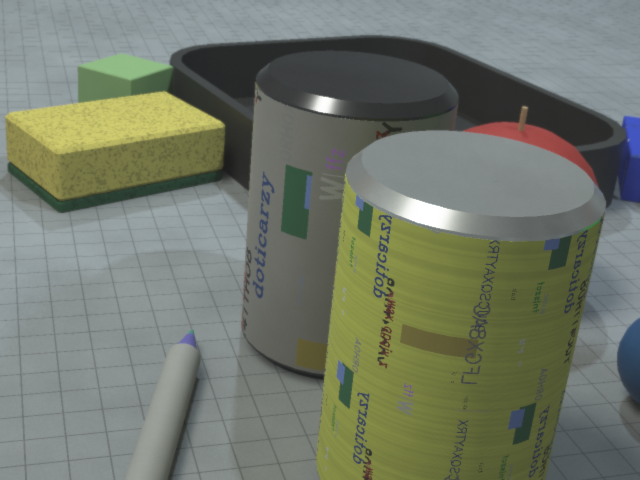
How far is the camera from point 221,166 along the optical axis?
0.548 meters

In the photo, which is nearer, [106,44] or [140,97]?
[140,97]

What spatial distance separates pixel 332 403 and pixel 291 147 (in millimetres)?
92

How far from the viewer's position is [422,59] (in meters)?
0.718

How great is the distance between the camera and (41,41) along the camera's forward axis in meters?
0.779

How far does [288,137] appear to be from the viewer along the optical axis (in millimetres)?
345

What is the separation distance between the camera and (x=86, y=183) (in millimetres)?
498

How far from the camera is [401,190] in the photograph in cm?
26.7

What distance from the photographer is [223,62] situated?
66.4cm

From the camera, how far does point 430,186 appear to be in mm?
271

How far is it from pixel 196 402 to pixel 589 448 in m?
0.141

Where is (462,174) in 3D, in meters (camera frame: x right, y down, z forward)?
(0.040, -0.018, 0.282)

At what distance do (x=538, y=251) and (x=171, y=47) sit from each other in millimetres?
585

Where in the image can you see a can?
(454, 308)

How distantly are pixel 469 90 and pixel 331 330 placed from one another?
0.414 m

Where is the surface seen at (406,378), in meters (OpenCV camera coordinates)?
(0.024, 0.038, 0.277)

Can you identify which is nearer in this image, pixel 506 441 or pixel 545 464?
pixel 506 441

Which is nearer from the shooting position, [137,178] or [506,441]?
[506,441]
